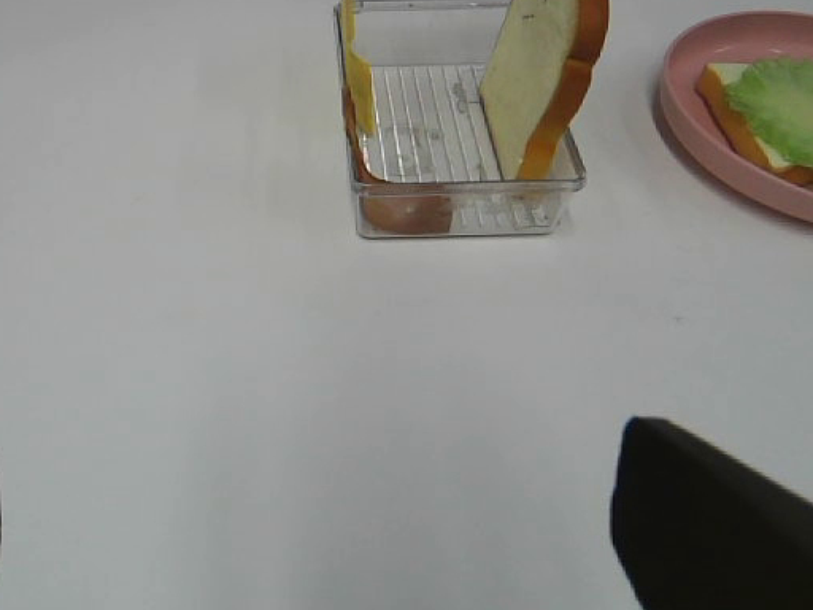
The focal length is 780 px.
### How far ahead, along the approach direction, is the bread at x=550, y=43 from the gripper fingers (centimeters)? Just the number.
35.9

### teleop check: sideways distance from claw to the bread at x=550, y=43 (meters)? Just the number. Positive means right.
0.144

